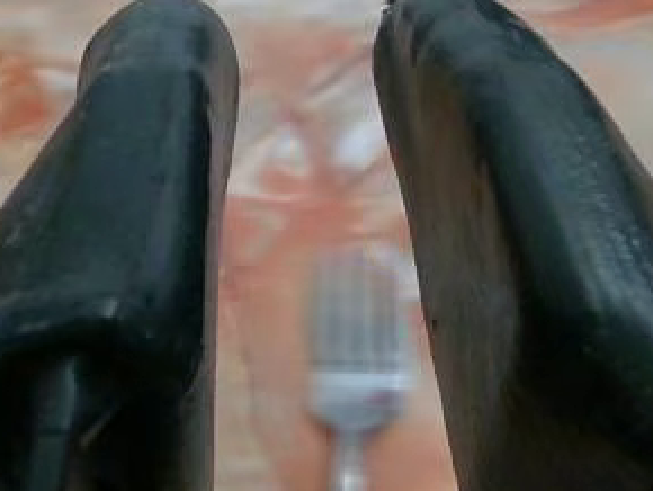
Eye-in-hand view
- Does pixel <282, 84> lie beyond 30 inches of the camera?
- No
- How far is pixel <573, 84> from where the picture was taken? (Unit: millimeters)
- 76 millimeters
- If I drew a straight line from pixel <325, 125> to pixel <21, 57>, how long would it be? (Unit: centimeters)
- 15.9 centimeters
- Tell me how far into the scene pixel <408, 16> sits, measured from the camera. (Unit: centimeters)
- 9.7 centimeters
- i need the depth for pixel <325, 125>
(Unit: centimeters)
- 32.3 centimeters
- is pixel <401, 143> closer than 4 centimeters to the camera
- No
